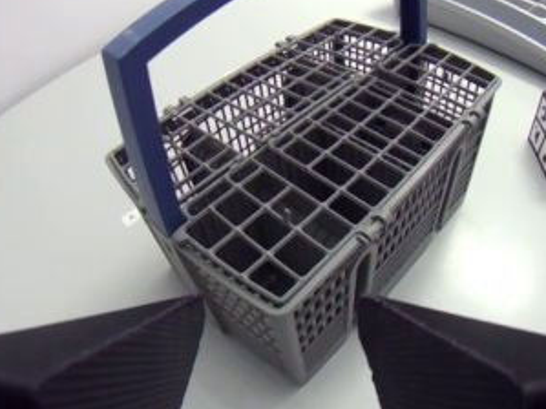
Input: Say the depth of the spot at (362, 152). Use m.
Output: Its depth is about 0.204 meters.
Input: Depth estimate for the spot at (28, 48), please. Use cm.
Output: The depth is 53.0 centimeters.
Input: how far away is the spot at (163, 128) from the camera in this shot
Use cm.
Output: Around 24.0 centimeters.
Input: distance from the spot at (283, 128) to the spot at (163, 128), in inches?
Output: My estimate is 2.9 inches.
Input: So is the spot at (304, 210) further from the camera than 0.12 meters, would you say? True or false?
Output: True.
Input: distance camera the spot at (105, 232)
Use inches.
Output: Close to 13.8 inches.
